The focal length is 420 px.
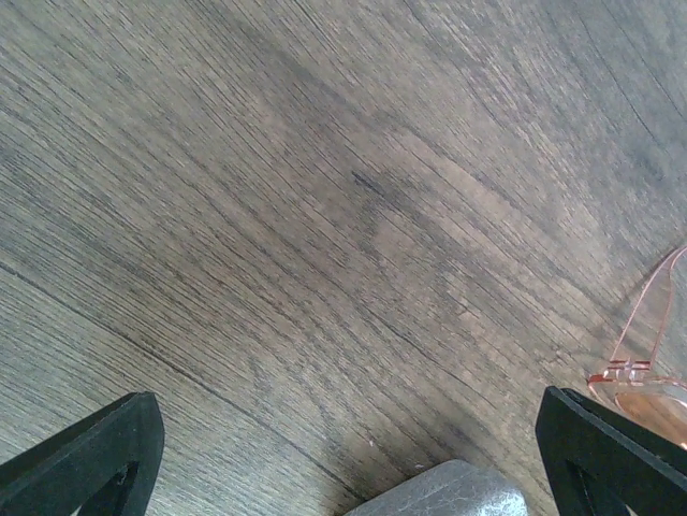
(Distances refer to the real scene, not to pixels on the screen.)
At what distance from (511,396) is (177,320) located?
152 millimetres

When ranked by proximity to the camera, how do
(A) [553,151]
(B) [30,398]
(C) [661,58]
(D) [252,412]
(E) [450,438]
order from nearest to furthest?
(B) [30,398], (D) [252,412], (E) [450,438], (A) [553,151], (C) [661,58]

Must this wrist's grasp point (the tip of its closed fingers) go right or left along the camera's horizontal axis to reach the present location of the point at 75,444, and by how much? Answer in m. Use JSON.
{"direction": "left", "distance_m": 0.045}

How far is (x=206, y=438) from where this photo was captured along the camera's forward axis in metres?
0.144

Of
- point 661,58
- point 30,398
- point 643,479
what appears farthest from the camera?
point 661,58

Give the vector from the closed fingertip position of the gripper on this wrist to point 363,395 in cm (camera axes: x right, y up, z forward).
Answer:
(0.6, -1.8, 7.3)

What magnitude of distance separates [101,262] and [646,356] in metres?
0.275

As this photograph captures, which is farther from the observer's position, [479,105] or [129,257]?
[479,105]

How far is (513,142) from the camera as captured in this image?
206 mm

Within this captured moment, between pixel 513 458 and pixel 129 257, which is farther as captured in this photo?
pixel 513 458

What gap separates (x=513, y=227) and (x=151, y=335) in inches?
6.47

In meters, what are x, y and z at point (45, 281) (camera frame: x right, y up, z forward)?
(-0.093, -0.006, 0.129)

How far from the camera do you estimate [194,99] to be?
5.88 inches

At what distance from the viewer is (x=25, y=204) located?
5.02 inches

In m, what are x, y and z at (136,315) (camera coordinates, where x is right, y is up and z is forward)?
(-0.070, -0.018, 0.138)

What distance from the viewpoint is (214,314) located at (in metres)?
0.147

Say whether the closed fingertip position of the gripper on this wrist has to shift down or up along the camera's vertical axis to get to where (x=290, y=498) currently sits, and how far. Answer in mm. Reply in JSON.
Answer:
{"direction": "down", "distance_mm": 53}

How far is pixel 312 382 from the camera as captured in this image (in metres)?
0.160

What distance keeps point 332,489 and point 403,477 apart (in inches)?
1.23

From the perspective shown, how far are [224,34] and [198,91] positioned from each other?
25 millimetres

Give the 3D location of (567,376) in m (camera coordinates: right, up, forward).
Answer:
(0.111, -0.058, 0.212)

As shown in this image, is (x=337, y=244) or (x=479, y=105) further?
(x=479, y=105)

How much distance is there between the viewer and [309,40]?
0.550 ft

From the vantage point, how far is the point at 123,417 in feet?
0.261

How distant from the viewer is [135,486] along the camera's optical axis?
0.274 ft

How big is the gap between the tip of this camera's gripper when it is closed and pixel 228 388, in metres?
0.069

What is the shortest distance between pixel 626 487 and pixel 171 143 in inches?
6.01
